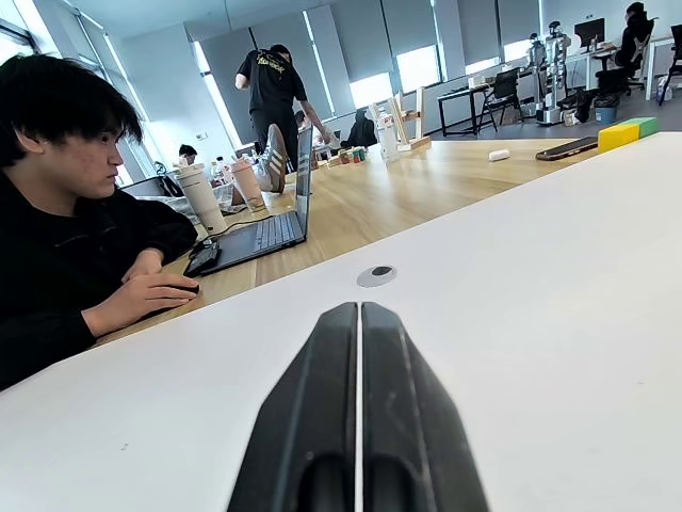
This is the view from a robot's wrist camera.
1. For this image, determine the depth of the spot at (558, 161). Report lengths in mm.
Around 618mm.
2. what depth is the spot at (530, 209) at
Report lengths in mm.
It's roughly 450mm from the lens.
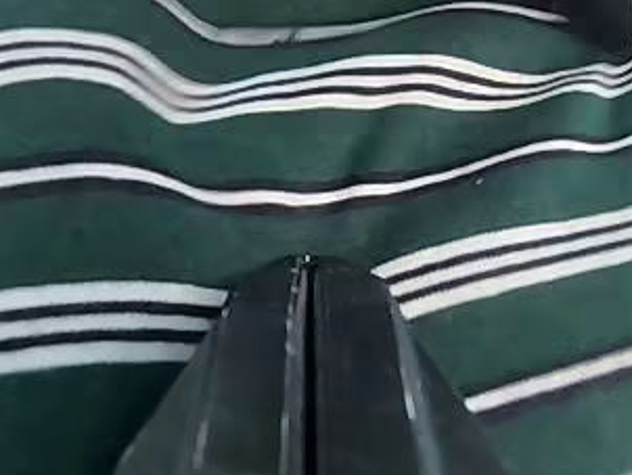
3. For this image, determine the depth of the spot at (239, 210). Report lengths in mm.
Around 100mm.
4. what depth is the spot at (482, 459) at
Report lengths in mm.
It's roughly 61mm from the lens.
